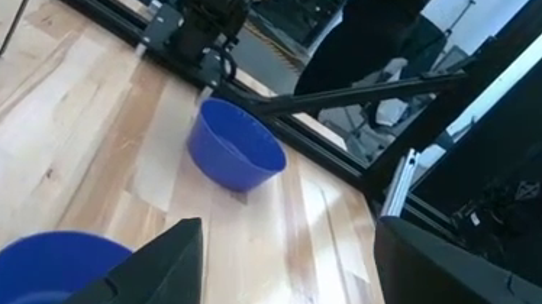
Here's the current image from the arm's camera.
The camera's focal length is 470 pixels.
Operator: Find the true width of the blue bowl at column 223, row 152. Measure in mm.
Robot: 105
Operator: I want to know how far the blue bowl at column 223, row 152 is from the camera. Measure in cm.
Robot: 50.8
